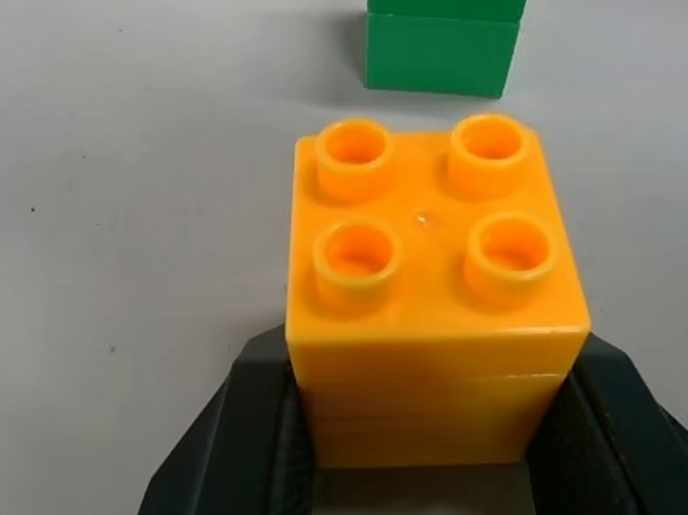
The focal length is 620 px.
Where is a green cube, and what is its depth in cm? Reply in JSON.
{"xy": [417, 54], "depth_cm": 13.1}
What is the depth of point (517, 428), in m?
0.085
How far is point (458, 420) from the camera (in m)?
0.082
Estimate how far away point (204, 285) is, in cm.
10.5
